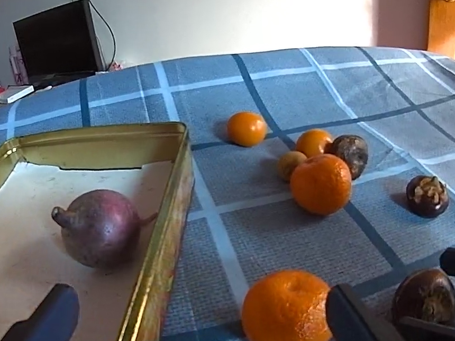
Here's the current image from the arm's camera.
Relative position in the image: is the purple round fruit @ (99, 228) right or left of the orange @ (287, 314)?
left

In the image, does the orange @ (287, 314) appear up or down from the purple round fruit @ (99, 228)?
down

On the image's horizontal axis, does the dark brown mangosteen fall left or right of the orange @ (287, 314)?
right

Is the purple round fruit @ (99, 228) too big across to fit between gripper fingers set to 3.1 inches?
no

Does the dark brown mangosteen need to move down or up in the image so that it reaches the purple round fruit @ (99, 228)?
up

